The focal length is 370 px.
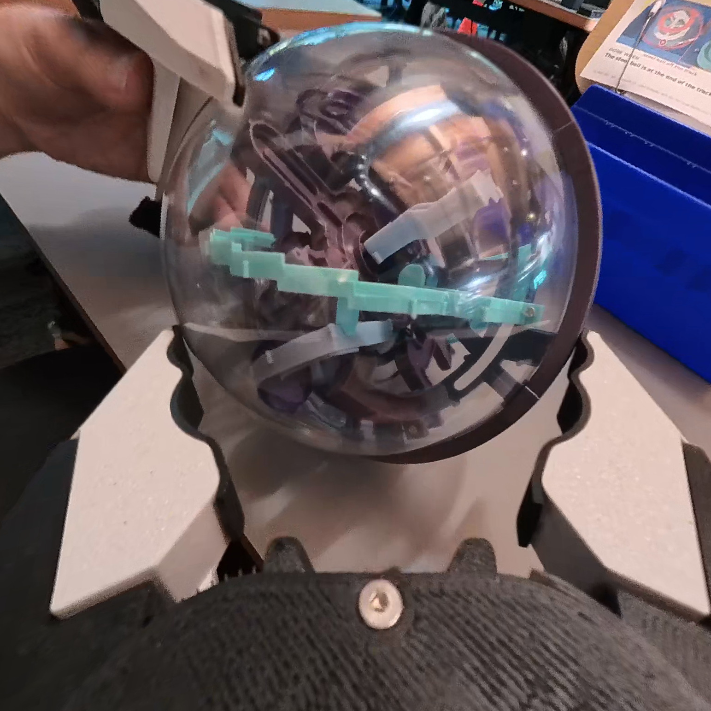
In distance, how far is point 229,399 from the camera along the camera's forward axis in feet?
0.647

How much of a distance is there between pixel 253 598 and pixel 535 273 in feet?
0.321

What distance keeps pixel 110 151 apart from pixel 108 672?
221mm

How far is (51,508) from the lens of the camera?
70 millimetres

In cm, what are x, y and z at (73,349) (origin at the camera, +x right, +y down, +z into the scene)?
(-19.8, -0.5, 27.9)

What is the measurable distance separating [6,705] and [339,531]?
12.9 cm

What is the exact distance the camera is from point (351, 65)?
3.98 inches

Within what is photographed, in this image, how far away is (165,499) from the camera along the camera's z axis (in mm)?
70

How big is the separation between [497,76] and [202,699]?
0.140m

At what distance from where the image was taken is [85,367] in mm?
259

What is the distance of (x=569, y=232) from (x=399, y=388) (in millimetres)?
66

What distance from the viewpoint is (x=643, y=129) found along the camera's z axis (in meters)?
0.367

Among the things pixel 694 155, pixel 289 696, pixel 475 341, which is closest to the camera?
pixel 289 696

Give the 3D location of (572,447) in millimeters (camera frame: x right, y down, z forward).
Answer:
(46, 19, 75)

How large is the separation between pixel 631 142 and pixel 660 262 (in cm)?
22.4

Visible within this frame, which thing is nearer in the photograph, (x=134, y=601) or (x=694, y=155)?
(x=134, y=601)

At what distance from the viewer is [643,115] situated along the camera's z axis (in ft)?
1.185

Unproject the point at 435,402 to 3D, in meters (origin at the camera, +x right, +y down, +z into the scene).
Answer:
(0.025, 0.014, 0.110)

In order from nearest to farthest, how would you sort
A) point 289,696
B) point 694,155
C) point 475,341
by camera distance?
1. point 289,696
2. point 475,341
3. point 694,155

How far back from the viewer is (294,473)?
0.590 ft

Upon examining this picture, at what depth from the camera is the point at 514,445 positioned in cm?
20.8
